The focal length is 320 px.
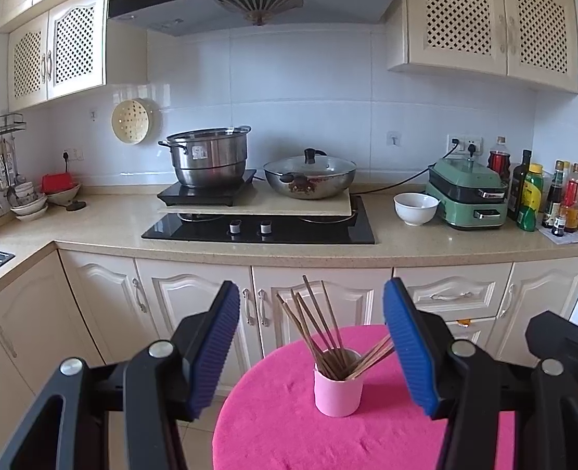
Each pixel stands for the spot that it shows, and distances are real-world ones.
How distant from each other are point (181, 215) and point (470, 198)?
1.00 m

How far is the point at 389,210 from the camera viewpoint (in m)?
1.14

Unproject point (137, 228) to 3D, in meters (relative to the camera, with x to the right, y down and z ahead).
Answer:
(-0.555, -0.015, 1.081)

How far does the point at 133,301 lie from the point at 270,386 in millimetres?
716

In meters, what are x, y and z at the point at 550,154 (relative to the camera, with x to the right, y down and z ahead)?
(1.127, -0.320, 1.006)

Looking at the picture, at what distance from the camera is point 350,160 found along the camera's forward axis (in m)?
1.31

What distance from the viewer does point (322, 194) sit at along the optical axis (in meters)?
1.00

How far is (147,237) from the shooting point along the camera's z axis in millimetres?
1007

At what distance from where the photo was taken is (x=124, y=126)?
133.6 centimetres

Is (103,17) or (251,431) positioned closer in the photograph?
(251,431)

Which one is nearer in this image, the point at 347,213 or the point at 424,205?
the point at 347,213

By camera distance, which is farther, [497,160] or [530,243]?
[497,160]

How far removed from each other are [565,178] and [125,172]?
1.97m

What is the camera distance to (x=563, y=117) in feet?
2.86

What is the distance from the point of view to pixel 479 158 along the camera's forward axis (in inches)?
48.08

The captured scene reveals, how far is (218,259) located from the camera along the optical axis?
2.990 ft

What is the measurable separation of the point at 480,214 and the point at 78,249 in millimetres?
1387

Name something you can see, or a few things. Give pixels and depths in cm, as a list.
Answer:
- pink cloth (359, 461): 40.3 cm
- white bowl (415, 209): 95.3 cm
- lidded wok (310, 175): 95.5 cm
- steel pot (208, 157): 99.3 cm
- green cooker (466, 196): 89.3 cm
- pink cup (338, 389): 45.7 cm
